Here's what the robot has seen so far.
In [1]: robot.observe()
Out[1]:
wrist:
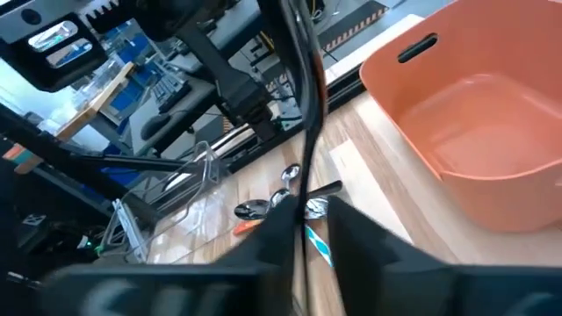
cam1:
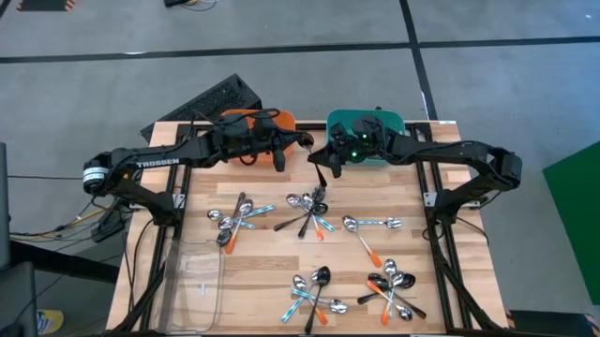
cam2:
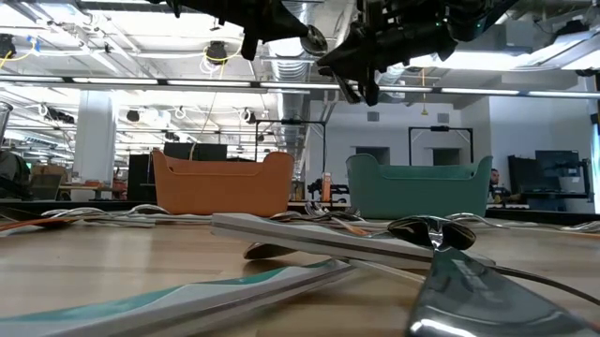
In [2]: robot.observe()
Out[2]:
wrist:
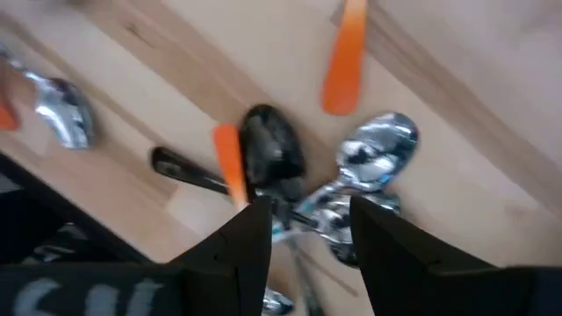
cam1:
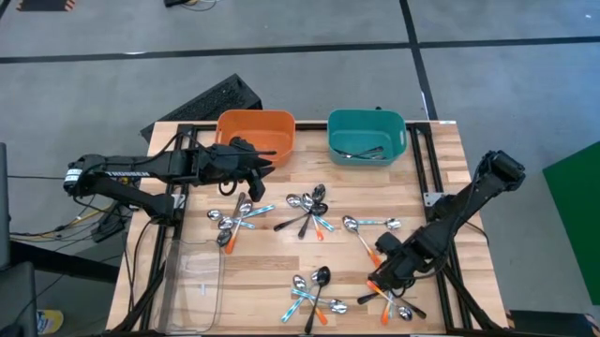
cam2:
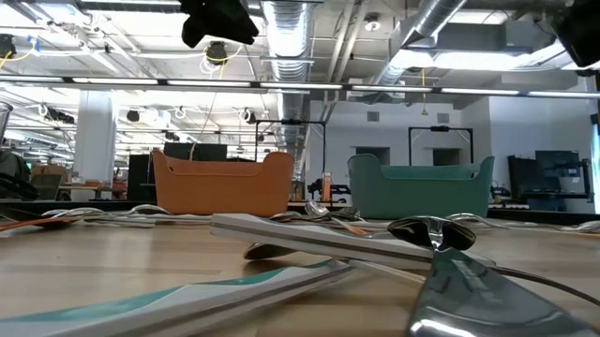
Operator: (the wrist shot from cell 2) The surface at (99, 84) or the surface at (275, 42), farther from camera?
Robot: The surface at (99, 84).
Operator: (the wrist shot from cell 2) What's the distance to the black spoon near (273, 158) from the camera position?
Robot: 0.17 m.
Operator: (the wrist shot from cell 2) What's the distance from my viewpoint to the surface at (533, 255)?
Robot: 0.18 m.
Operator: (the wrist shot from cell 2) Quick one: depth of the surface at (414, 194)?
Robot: 0.18 m.
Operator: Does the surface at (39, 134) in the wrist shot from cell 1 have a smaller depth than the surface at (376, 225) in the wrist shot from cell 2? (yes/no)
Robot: No.
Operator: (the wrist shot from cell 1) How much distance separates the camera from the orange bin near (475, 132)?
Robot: 0.37 m.
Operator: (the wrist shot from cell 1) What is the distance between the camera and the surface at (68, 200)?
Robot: 2.19 m.
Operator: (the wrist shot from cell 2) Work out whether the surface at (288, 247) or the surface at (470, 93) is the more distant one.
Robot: The surface at (288, 247).
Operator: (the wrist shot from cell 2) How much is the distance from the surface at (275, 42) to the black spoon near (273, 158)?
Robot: 0.07 m.
